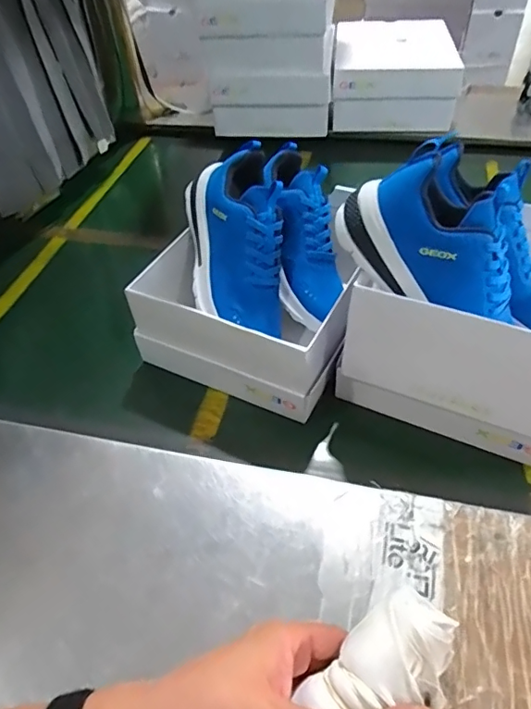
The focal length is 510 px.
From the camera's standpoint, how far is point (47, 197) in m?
0.86

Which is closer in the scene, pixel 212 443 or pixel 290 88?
pixel 212 443

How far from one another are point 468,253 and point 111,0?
2.975ft

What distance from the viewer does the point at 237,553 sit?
453 millimetres

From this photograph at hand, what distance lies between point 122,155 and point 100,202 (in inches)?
6.30

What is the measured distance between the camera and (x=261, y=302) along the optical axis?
611 millimetres

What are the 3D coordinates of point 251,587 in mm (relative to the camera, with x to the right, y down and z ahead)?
(-12, 197, 435)

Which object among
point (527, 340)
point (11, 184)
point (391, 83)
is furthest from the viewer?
point (391, 83)

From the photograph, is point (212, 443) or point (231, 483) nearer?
point (231, 483)

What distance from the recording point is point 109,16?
975mm

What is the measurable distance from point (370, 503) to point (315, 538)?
0.204 feet

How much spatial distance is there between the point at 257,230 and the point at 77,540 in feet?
1.22

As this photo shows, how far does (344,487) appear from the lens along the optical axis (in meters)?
0.50

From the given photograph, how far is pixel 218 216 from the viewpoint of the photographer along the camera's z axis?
60.9 centimetres

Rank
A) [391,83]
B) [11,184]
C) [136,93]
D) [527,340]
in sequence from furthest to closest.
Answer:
1. [136,93]
2. [391,83]
3. [11,184]
4. [527,340]

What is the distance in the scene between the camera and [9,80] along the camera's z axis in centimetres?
74.8

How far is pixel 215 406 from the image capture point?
596 mm

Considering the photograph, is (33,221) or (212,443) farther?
(33,221)

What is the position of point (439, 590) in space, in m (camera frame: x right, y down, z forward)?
(0.144, 0.194, 0.425)

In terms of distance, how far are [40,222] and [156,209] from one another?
22.6 cm

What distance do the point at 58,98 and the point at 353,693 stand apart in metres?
0.92

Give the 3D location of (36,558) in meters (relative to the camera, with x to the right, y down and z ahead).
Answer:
(-0.206, 0.183, 0.461)

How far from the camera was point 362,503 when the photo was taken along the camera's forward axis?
0.48 metres
